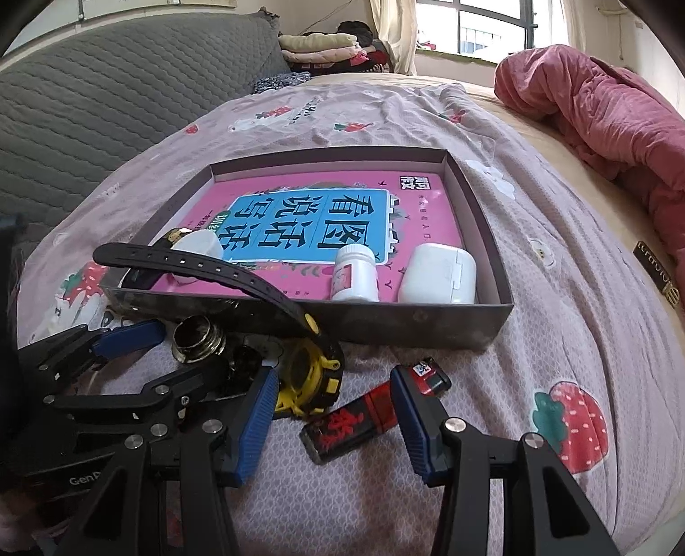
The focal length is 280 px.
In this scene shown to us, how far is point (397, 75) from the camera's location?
124.8cm

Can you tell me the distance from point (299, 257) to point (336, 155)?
6.46 inches

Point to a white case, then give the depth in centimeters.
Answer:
(440, 274), 15.1 centimeters

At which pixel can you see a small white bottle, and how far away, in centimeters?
(355, 279), 14.6 centimeters

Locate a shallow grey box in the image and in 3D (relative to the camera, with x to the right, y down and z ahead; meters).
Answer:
[492,252], at (0.095, -0.018, 0.157)

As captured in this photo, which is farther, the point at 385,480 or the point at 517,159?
the point at 517,159

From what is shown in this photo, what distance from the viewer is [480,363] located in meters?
0.141

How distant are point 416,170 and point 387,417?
0.267m

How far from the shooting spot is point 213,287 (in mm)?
194

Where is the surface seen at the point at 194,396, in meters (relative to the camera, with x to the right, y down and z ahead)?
(-0.074, 0.057, 0.114)

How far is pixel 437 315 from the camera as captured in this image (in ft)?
0.424

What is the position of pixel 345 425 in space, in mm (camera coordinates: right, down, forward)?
(2, 72, 121)

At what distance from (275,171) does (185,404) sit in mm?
290

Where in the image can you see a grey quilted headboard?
(91, 98)

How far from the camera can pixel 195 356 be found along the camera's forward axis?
134 millimetres

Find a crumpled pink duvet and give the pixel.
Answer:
[609,116]

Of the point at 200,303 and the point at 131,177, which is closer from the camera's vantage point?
the point at 200,303

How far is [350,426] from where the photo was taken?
12.0 centimetres

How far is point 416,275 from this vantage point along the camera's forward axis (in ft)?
0.505

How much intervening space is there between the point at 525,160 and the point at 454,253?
0.285 meters

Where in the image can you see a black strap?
[312,375]

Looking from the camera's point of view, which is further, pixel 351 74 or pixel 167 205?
pixel 351 74

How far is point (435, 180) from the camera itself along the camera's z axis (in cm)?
27.8
